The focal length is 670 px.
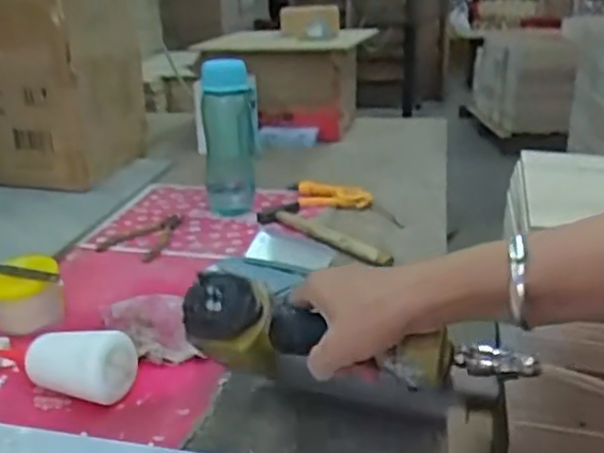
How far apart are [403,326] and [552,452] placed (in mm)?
296

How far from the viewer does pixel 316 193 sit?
1.110m

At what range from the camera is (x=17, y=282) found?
0.724 meters

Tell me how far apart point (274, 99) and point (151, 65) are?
45.02 inches

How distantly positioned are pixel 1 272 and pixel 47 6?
487 millimetres

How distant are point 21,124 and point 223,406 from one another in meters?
0.719

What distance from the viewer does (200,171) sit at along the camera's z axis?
1337 millimetres

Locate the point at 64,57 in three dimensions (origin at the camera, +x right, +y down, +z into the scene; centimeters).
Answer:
(-38.1, -27.2, 105.9)

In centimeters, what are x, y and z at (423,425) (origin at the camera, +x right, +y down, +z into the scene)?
(10.3, 16.8, 57.4)

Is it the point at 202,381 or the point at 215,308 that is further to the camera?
the point at 202,381

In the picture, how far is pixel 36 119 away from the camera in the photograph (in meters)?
1.095

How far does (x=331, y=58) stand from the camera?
1.414 metres

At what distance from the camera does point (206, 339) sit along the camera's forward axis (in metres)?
0.500

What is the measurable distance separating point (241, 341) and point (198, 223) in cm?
54.9

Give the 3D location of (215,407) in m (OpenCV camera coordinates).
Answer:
(-0.078, 0.164, 0.605)

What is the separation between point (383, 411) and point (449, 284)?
7.49 inches

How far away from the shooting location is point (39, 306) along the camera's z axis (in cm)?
71.7

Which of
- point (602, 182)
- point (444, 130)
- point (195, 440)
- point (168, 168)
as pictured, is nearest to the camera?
point (195, 440)

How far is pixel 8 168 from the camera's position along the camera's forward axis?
1.151 metres

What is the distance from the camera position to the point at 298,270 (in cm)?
82.9

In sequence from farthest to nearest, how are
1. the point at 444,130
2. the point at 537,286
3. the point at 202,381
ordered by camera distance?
the point at 444,130, the point at 202,381, the point at 537,286

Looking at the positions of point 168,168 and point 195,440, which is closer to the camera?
point 195,440

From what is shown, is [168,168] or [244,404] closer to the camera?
[244,404]
